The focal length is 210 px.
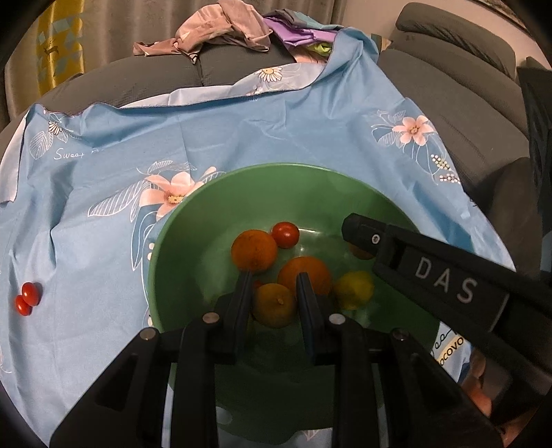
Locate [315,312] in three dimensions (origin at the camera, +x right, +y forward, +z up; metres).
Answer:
(0.016, 0.083, -0.037)

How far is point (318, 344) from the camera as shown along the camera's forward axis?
0.221 feet

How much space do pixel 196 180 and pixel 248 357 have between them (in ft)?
0.739

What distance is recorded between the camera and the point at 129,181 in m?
0.262

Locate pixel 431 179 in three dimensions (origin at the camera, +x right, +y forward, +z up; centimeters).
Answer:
(32.5, 35.2, 9.8)

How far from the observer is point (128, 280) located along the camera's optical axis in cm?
17.3

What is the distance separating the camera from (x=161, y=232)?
12.7cm

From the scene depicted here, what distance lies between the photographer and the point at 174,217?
13.6cm

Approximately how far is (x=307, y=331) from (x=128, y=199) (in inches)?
9.68

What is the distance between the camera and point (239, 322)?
7.8cm

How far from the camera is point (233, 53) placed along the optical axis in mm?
404

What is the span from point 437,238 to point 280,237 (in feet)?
0.853

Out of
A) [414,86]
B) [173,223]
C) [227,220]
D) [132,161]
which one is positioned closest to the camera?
[173,223]

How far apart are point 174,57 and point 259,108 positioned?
0.905 feet

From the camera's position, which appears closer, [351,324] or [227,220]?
[351,324]

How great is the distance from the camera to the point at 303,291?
4.01 inches

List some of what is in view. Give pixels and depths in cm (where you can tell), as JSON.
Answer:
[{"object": "blue flowered cloth", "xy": [103, 248], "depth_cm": 18.6}, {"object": "small orange fruit", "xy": [274, 304], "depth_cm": 11.1}, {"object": "green bowl", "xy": [193, 234], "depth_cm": 16.1}, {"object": "yellow fruit", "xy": [353, 289], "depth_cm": 16.0}, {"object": "red tomato", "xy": [286, 234], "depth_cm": 20.9}, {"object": "grey sofa", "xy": [465, 86]}]

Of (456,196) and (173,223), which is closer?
(173,223)
